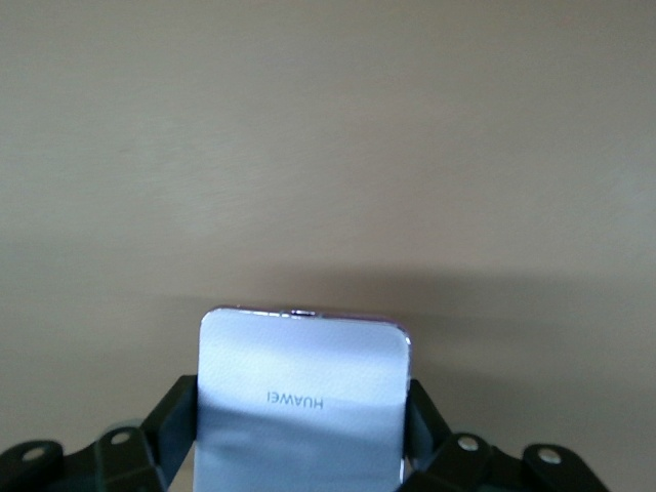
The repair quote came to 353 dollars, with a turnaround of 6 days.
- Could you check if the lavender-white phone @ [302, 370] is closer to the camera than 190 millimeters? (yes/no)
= Yes
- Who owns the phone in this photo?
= The photo can't tell that.
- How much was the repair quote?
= 353 dollars.
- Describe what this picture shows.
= A pale phone with upside-down brand lettering sits between two black gripper fingers, in front of a plain beige-grey surface.
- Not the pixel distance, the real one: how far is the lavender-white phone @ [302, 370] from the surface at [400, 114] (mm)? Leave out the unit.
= 130
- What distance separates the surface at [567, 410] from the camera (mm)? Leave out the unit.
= 196
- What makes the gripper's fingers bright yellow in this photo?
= The gripper's fingers are black, not bright yellow.
